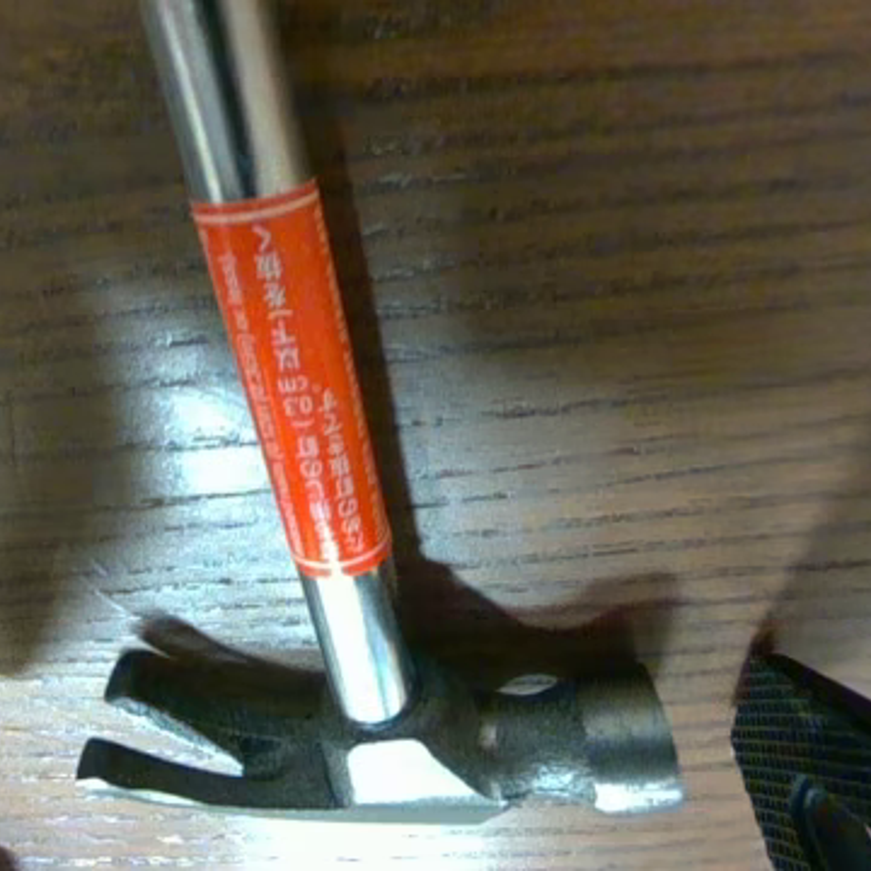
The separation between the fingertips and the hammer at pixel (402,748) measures 0.013 meters.
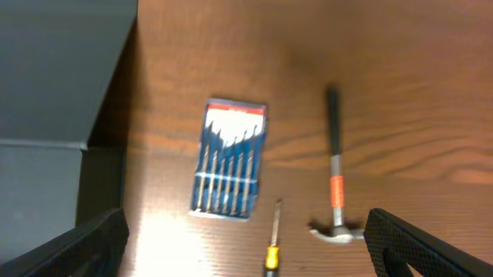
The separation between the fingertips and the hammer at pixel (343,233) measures 0.233 meters.
